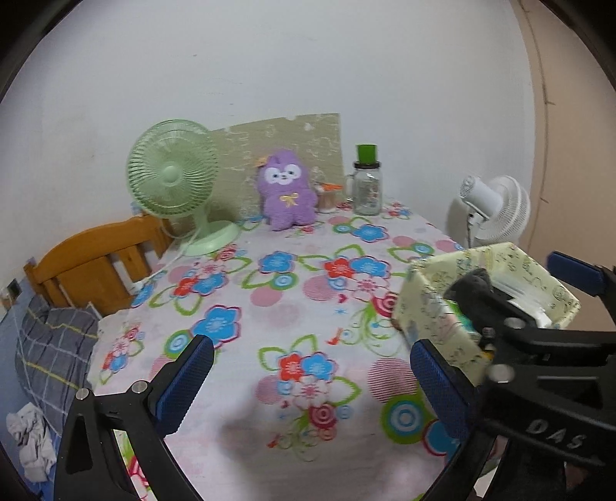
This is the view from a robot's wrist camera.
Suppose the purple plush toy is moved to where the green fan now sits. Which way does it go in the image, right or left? left
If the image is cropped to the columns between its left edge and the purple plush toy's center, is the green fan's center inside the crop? yes
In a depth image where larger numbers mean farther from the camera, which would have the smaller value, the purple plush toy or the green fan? the green fan
